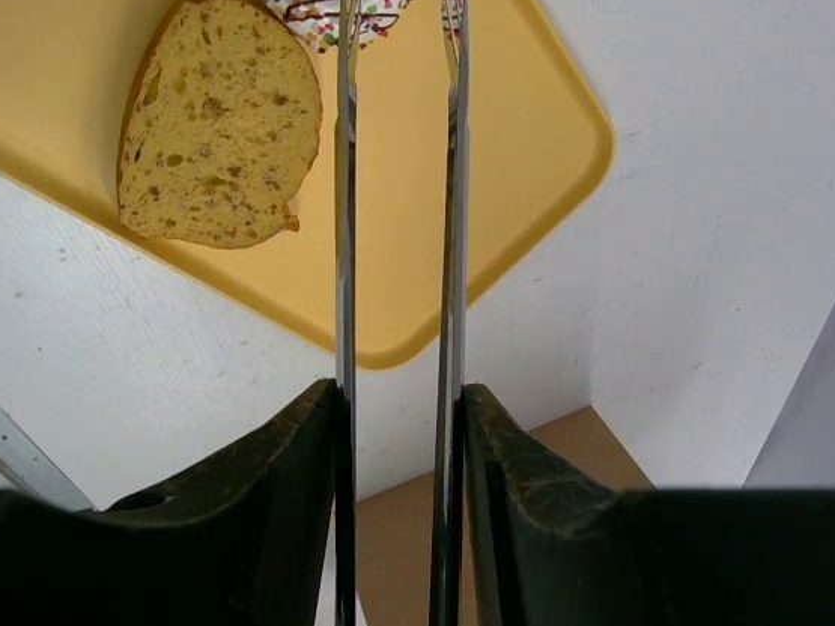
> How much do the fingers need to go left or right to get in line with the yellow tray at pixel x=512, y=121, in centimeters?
5.5 centimeters right
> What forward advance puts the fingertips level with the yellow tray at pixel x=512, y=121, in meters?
0.225 meters
